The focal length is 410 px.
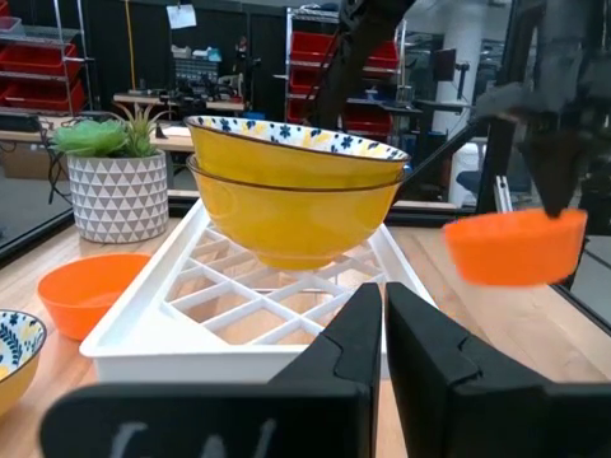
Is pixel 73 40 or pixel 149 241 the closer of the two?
pixel 149 241

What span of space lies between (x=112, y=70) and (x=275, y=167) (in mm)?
5518

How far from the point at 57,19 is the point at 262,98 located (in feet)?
7.80

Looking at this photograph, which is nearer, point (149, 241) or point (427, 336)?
point (427, 336)

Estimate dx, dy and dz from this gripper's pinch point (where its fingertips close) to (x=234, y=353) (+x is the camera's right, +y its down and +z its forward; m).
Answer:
(-0.047, 0.027, 0.050)

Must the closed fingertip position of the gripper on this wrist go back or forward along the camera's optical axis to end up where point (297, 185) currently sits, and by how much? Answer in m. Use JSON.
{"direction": "forward", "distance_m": 0.074}

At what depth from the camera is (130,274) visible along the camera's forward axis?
18.93 inches

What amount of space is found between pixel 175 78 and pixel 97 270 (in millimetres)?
4978

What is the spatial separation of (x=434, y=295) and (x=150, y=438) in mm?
516

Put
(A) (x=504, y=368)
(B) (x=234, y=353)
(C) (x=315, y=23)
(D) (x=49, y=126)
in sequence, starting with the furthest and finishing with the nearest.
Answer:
(C) (x=315, y=23)
(D) (x=49, y=126)
(B) (x=234, y=353)
(A) (x=504, y=368)

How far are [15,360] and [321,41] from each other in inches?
189.85

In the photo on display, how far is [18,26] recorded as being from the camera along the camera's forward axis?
4.85 m

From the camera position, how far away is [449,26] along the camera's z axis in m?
4.14

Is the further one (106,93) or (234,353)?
(106,93)

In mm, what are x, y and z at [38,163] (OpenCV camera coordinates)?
(-2286, -564, 3785)

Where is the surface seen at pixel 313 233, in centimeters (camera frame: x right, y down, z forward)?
(0.5, 0.2, 19.9)

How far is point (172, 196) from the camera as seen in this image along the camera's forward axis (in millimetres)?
827

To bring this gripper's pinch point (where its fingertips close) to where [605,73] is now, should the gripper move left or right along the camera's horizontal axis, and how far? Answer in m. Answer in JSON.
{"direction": "right", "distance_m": 0.231}

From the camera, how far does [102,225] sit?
0.63m

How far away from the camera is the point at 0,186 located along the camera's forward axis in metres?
3.89

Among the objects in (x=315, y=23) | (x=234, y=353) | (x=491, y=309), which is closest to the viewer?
(x=234, y=353)

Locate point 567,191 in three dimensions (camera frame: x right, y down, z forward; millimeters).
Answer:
(239, -34, 353)

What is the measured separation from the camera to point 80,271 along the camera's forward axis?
45.9cm

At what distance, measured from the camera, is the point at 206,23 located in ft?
15.75

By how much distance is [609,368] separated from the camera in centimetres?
37.9

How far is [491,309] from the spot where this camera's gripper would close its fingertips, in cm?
44.0

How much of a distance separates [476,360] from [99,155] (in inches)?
25.82
